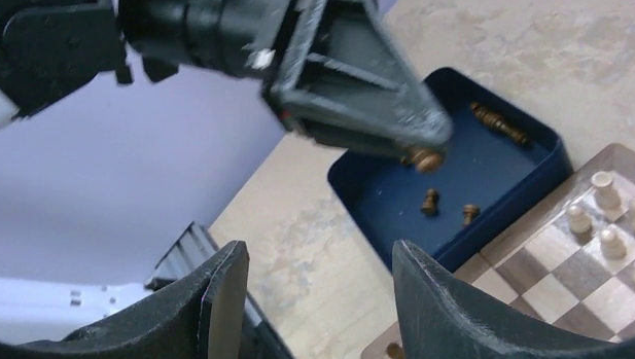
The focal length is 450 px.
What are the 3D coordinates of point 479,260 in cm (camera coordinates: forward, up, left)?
(37.8, -7.0, -13.9)

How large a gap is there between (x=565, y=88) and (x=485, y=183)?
0.126 m

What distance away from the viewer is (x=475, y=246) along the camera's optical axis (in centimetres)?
38.0

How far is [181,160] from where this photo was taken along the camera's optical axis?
2.236 feet

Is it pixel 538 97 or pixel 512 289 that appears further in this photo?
pixel 538 97

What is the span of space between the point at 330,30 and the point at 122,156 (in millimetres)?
490

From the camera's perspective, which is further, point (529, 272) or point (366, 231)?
point (366, 231)

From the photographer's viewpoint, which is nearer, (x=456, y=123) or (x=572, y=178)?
(x=572, y=178)

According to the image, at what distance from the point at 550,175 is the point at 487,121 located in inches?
4.52

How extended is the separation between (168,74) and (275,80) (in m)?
0.116

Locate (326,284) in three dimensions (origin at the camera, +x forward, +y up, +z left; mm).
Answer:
(500, -119, -11)

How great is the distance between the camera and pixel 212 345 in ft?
0.324

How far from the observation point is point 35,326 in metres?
0.333

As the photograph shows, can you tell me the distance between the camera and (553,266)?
0.339m

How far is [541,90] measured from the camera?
1.522 feet

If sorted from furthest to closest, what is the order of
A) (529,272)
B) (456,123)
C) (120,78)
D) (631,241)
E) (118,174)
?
(118,174) > (456,123) > (529,272) > (631,241) > (120,78)

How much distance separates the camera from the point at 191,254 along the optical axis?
688 mm

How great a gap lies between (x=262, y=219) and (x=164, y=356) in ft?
1.863

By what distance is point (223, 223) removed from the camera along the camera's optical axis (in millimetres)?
687

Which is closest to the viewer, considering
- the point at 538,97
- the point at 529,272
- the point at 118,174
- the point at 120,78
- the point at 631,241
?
the point at 120,78

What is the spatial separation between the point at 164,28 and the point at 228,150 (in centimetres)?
45.8

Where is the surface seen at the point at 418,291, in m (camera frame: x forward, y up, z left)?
(0.106, -0.027, -0.024)

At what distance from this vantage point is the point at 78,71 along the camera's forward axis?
24.5 cm
